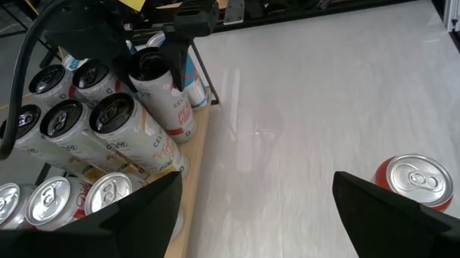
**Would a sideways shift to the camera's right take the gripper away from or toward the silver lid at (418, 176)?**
toward

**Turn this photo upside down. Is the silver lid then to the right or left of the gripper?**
left

